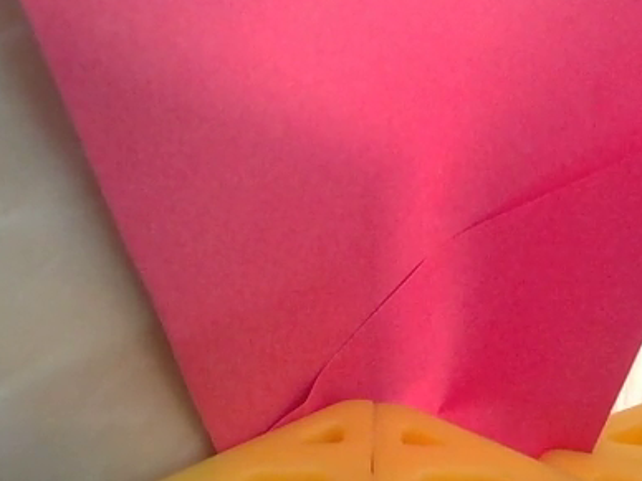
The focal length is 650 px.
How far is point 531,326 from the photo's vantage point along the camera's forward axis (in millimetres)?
96

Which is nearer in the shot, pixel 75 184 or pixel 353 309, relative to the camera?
pixel 75 184

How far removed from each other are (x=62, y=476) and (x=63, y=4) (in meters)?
0.04

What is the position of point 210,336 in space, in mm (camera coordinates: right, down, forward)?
(-12, 11, 74)

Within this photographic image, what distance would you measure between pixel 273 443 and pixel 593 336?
5.0 centimetres

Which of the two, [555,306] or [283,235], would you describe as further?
[555,306]

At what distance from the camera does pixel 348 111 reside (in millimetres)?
76

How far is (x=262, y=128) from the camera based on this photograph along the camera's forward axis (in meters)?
0.07

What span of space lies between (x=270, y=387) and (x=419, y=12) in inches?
2.00

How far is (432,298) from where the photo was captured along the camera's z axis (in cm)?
9.3

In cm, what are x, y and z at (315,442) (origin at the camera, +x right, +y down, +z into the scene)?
(-0.1, 2.4, 8.0)

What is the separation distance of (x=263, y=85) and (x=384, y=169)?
2.2 cm

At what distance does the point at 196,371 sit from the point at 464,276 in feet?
0.13

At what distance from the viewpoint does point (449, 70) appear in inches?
3.39

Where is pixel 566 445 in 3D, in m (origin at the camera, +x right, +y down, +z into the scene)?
(0.036, 0.030, 0.095)

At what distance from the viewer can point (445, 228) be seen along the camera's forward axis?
9.2 cm

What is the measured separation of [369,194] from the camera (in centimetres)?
8.2

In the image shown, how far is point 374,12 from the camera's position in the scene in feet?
0.25

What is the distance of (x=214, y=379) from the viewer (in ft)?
0.25

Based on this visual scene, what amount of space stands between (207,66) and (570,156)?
0.06 m
